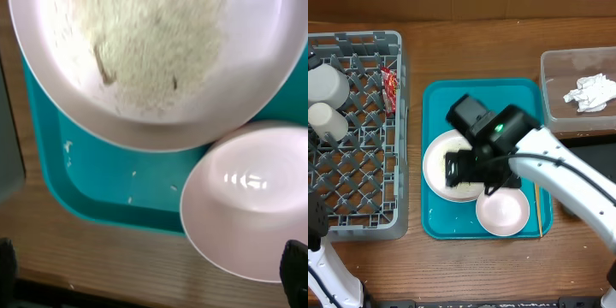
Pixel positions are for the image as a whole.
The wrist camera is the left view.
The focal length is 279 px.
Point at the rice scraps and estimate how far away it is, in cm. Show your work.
Position in the image: (150, 43)
Opposite edges: (95, 57), (216, 57)
Size in the image = 216 - 95 = 121 px
True size ~ 8.5 cm
Depth = focal length * true size / size in the image = 279 * 8.5 / 121 = 19.6 cm
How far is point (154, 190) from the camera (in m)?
0.246
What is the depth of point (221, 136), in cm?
19.9
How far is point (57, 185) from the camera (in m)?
0.249
